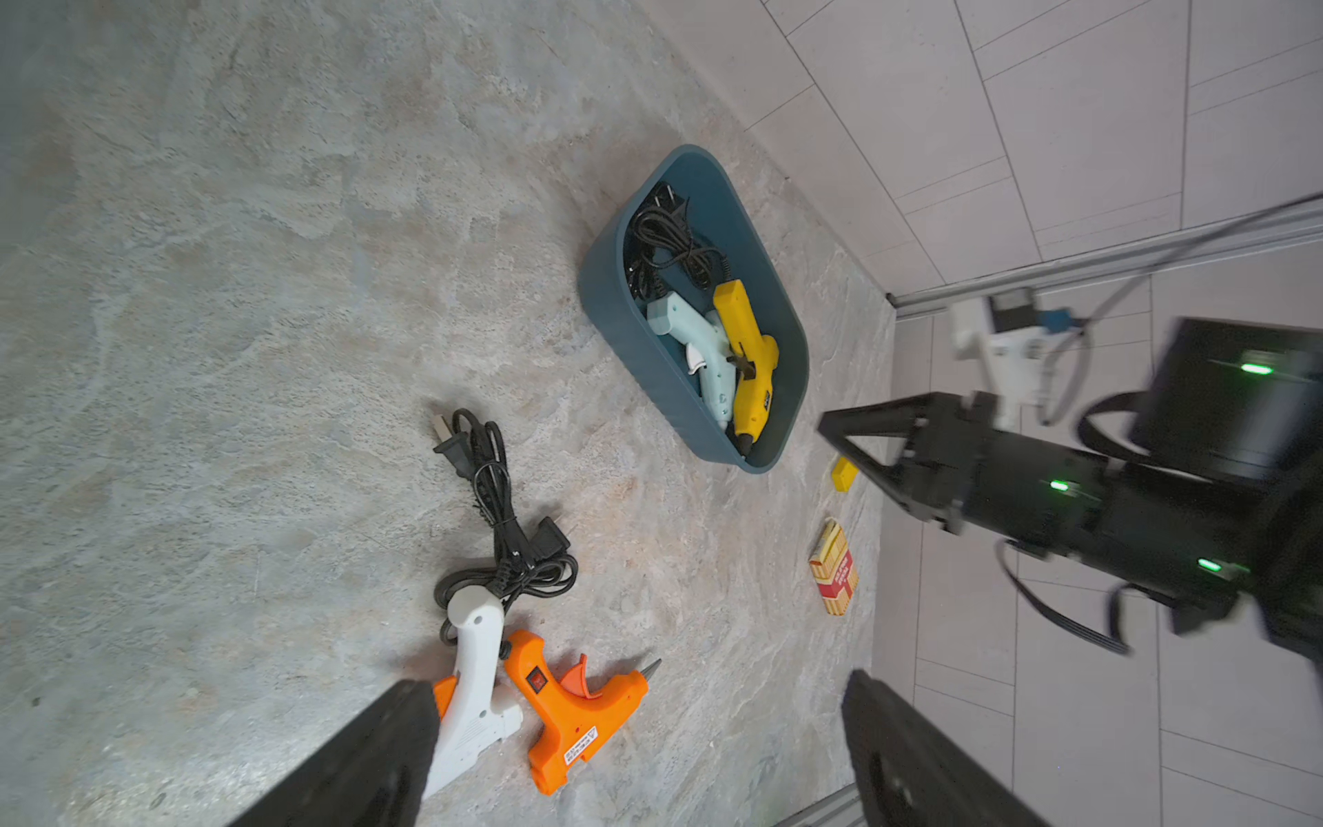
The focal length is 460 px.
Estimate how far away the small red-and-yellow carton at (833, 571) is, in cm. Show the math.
True span ≈ 11.0 cm
Opposite edges: (822, 531), (845, 612)
Span in pixels = sqrt((845 - 822)^2 + (612 - 531)^2) = 84 px
Depth = focal length * true span / span in pixels = 460 * 11.0 / 84 = 60.2 cm
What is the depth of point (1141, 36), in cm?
39.0
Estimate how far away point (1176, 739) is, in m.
0.53
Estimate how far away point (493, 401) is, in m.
0.31
